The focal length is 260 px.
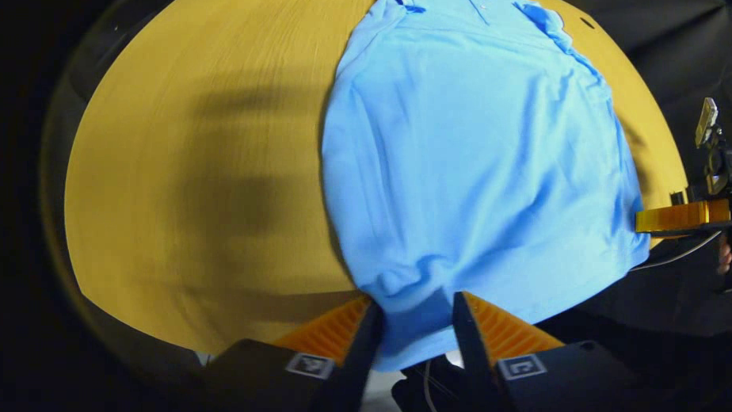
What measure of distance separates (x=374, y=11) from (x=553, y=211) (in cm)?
26.6

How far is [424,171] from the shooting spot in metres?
0.153

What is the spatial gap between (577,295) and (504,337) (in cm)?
13.4

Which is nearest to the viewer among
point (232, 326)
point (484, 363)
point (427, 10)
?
point (484, 363)

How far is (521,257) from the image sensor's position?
0.143 metres

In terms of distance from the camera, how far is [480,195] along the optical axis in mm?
153

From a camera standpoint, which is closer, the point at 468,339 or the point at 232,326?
the point at 468,339

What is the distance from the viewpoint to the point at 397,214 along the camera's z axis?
14.5cm

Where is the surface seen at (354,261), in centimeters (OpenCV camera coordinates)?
(-0.7, 3.5, 13.7)

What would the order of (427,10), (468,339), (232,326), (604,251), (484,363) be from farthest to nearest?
(427,10), (604,251), (232,326), (468,339), (484,363)

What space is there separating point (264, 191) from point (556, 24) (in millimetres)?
443

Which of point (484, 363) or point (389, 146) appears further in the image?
point (389, 146)

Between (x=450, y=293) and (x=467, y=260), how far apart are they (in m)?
0.026

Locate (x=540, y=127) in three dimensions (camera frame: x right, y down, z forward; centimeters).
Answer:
(14.8, -7.6, 16.9)

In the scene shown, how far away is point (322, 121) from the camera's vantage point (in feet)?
0.513

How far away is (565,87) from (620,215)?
17.5 centimetres

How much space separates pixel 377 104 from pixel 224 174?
115mm

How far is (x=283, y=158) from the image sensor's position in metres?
0.149

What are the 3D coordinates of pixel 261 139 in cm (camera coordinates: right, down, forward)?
(-7.1, -4.7, 15.1)

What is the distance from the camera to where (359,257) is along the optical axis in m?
0.138

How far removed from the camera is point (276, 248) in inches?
5.45

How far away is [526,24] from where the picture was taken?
218mm

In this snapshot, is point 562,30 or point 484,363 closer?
point 484,363
